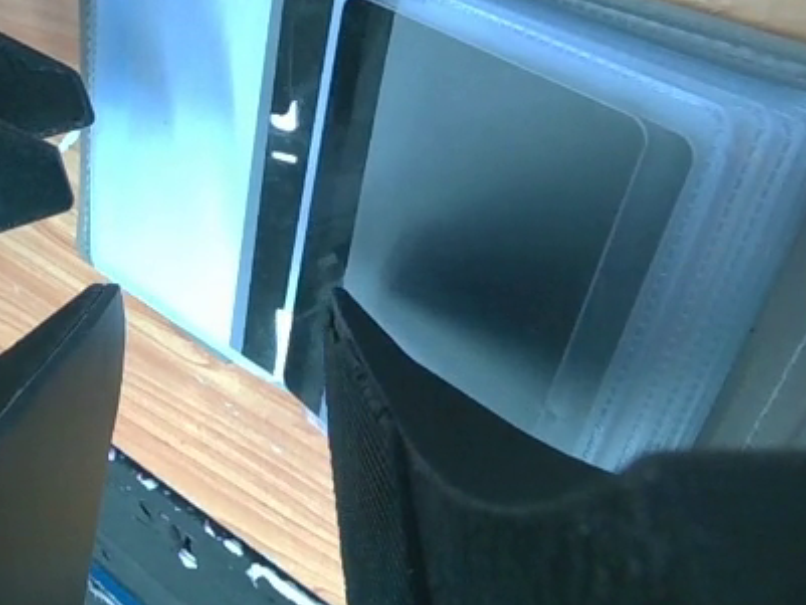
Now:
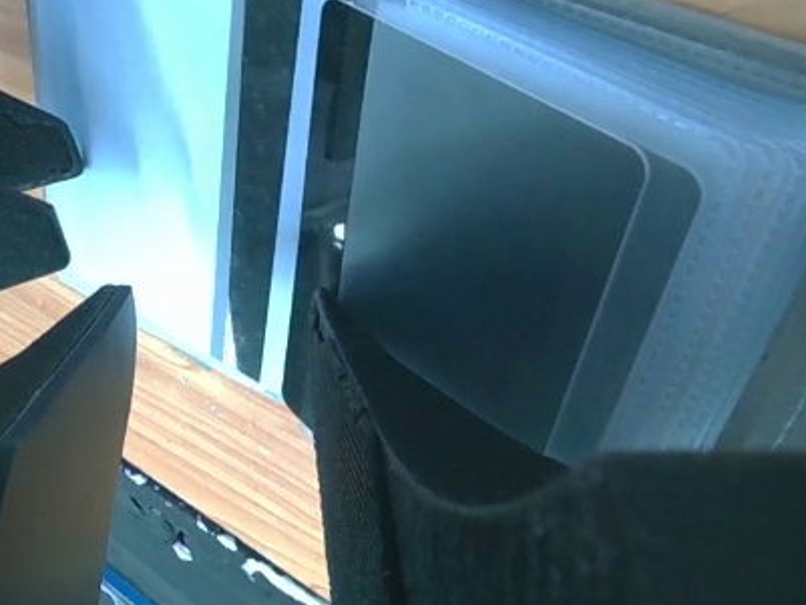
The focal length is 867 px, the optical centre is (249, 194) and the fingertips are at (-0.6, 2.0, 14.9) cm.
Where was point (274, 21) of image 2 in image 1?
[308, 19]
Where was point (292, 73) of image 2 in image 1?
[321, 68]
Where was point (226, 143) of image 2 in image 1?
[256, 137]
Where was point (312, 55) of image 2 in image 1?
[334, 47]
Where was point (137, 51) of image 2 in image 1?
[180, 50]
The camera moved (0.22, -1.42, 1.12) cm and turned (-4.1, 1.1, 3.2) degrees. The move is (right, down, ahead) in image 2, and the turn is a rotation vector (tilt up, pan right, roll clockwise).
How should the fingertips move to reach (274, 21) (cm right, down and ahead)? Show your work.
In image 1: (308, 19)
Lens distortion: small
With the camera's turn undone = (308, 19) rotated by (4.1, -1.1, -3.2) degrees = (280, -49)
Parallax in y = -49 − 21 = -70 px
Pixels from centre = -49 − 194 = -243 px
Depth = (focal length × move down − pixels from centre × move ahead) / parallax = (867 × (-1.42) − (-243) × 1.12) / (-70) = (-1231.14 − (-272.16)) / (-70) = -958.98 / (-70) = 13.7 cm
Right of the camera = (x − centre x) × depth / focal length = (274 − 249) × 13.7 / 867 = 0.4 cm
Down from the camera = (y − centre y) × depth / focal length = (21 − 194) × 13.7 / 867 = -2.7 cm
From the fingertips = (right, down, depth) − fingertips = (0.4, -2.7, 13.7) − (-0.6, 2.0, 14.9) = (1.0, -4.7, -1.2) cm
Between the fingers? no
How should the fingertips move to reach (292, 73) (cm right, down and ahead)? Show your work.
In image 1: (321, 68)
Lens distortion: small
With the camera's turn undone = (321, 68) rotated by (4.1, -1.1, -3.2) degrees = (296, 1)
Parallax in y = 1 − 73 = -72 px
Pixels from centre = 1 − 194 = -193 px
Depth = (focal length × move down − pixels from centre × move ahead) / parallax = (867 × (-1.42) − (-193) × 1.12) / (-72) = (-1231.14 − (-216.16)) / (-72) = -1014.98 / (-72) = 14.1 cm
Right of the camera = (x − centre x) × depth / focal length = (292 − 249) × 14.1 / 867 = 0.7 cm
Down from the camera = (y − centre y) × depth / focal length = (73 − 194) × 14.1 / 867 = -2.0 cm
From the fingertips = (right, down, depth) − fingertips = (0.7, -2.0, 14.1) − (-0.6, 2.0, 14.9) = (1.3, -4.0, -0.8) cm
Between the fingers? no
